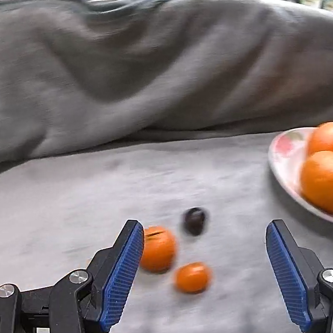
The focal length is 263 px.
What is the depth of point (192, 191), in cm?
28.1
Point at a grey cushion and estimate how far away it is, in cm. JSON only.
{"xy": [47, 199], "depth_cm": 24.8}
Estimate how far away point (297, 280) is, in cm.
7.6
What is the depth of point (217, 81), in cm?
31.7
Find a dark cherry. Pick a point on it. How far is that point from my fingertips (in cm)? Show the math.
Where the fingertips would meet: at (205, 226), depth: about 13.1 cm
Dark cherry: at (194, 221), depth: about 23.3 cm
Ahead = object depth - fingertip depth = 23.3 - 13.1 = 10.2 cm
Right of the fingertips: about -0.9 cm
Down from the fingertips: about 2.3 cm
Distance = sqrt(ahead^2 + right^2 + down^2) = sqrt(10.2^2 + (-0.9)^2 + 2.3^2) = 10.5 cm
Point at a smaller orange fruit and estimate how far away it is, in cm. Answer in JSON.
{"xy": [192, 278], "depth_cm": 18.6}
